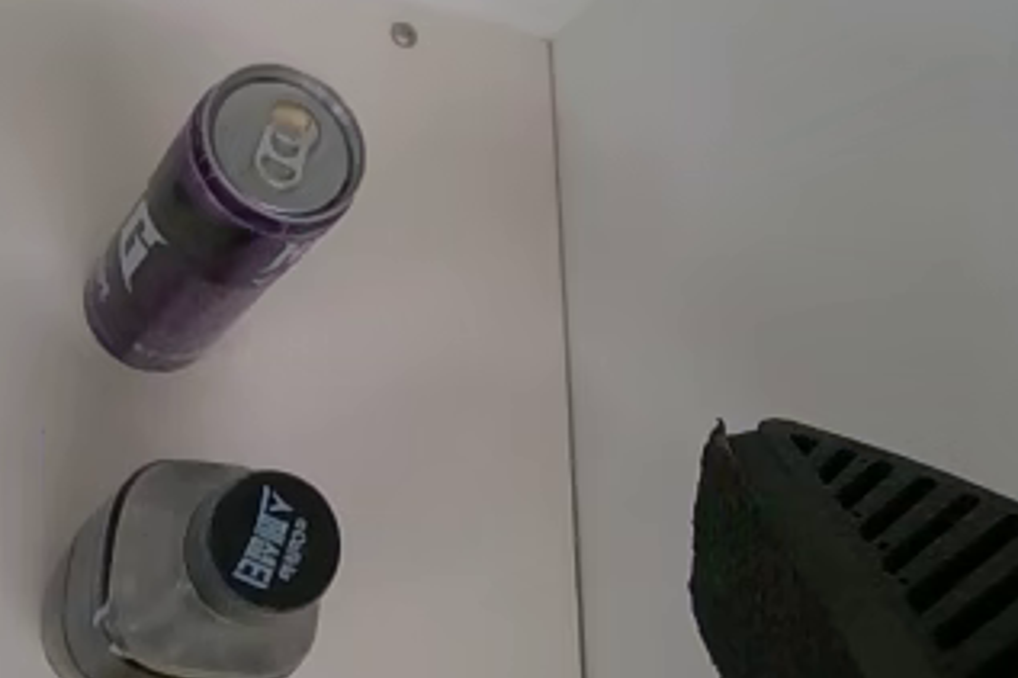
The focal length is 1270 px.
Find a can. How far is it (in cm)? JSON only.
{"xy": [264, 165], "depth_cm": 38.9}
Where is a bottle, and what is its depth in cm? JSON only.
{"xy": [184, 592], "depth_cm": 35.2}
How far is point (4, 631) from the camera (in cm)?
46.1
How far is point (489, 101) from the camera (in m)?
0.630
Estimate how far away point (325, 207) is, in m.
0.394
